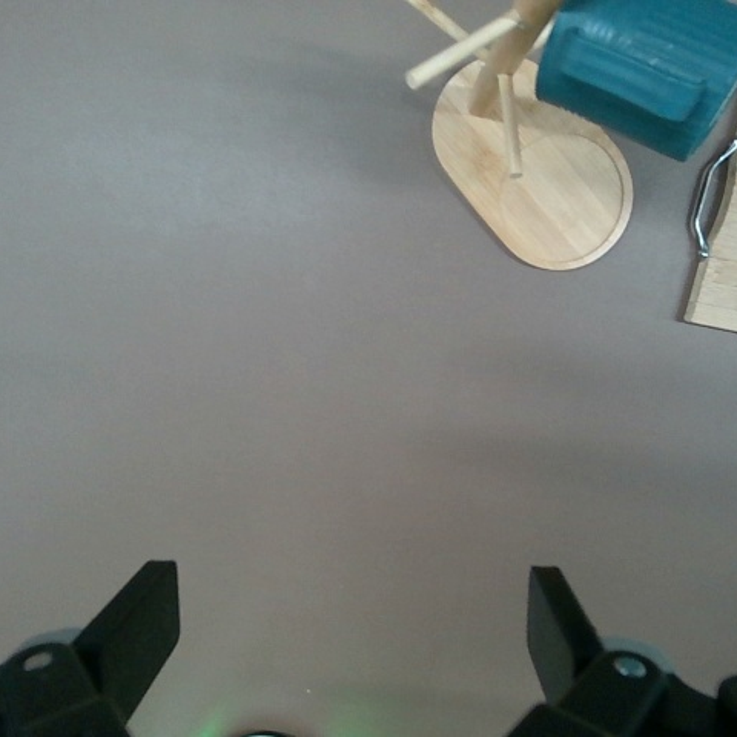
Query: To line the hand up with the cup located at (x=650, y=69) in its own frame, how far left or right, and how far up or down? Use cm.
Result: Right: 13.5cm, up: 19.9cm
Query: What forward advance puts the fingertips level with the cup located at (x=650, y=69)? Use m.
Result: Approx. 0.140m
